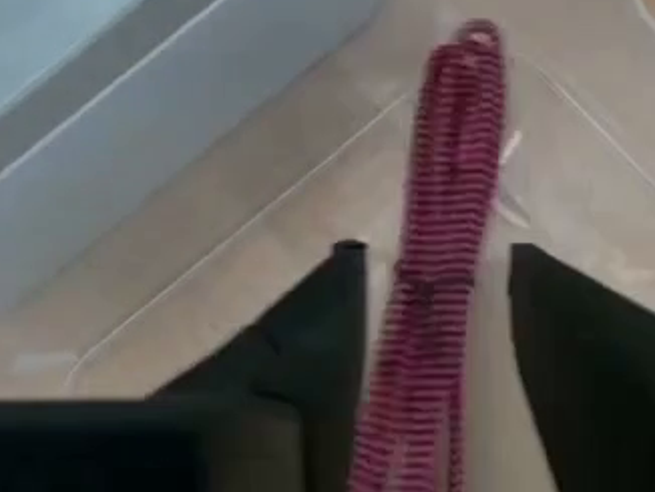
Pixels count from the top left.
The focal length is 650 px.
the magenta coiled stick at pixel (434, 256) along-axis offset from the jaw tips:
0.036 meters
